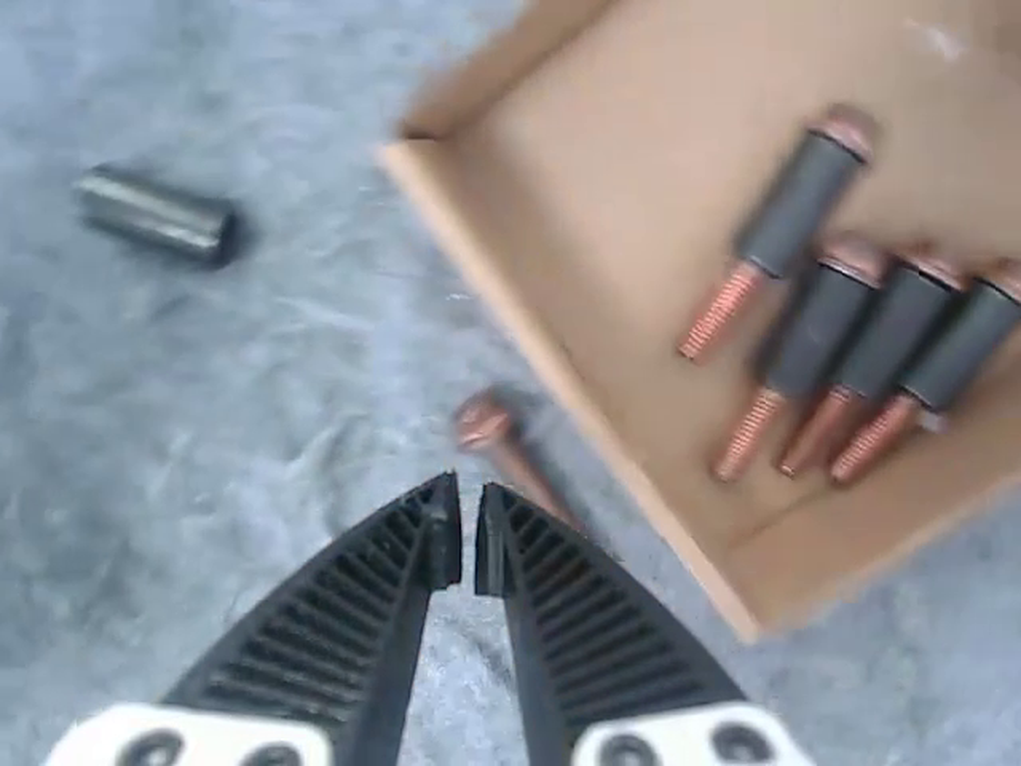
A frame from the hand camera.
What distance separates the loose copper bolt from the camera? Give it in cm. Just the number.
21.3
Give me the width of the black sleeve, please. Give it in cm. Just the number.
1.7
